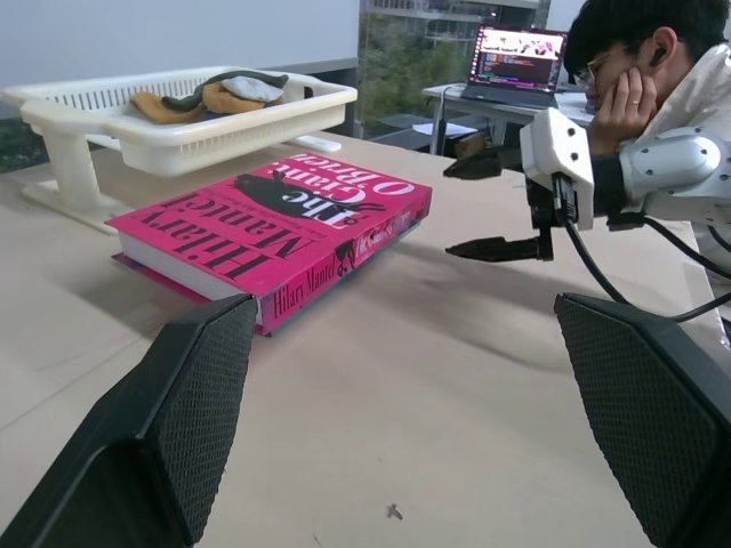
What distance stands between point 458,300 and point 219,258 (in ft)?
0.642

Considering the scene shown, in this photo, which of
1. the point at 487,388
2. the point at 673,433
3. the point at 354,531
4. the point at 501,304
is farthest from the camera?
the point at 501,304

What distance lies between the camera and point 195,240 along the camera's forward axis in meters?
0.317

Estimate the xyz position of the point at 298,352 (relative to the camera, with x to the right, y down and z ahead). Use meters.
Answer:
(-0.047, 0.054, 0.318)

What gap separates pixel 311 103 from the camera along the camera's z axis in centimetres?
56.0

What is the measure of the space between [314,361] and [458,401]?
10.0 centimetres

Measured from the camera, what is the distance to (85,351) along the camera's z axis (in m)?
0.307

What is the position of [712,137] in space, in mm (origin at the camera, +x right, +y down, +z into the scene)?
(242, -97, 309)

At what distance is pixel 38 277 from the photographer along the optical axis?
378 mm

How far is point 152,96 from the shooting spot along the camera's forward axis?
24.49 inches

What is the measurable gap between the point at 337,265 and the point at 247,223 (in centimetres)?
8.0

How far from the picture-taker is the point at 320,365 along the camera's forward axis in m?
0.306

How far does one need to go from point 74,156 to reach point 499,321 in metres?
0.446

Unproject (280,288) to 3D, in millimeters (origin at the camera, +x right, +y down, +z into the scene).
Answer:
(-53, 7, 277)

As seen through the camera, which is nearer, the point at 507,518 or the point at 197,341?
the point at 197,341

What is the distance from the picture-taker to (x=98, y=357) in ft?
0.993

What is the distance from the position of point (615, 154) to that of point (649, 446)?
1.044 ft

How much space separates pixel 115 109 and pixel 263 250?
0.445 m

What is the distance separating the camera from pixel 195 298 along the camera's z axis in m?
0.355

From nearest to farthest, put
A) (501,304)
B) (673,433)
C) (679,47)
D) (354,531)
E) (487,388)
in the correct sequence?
(673,433)
(354,531)
(487,388)
(501,304)
(679,47)

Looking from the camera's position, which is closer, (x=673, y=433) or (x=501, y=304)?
(x=673, y=433)

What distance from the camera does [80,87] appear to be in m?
0.554

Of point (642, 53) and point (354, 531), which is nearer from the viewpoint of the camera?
point (354, 531)
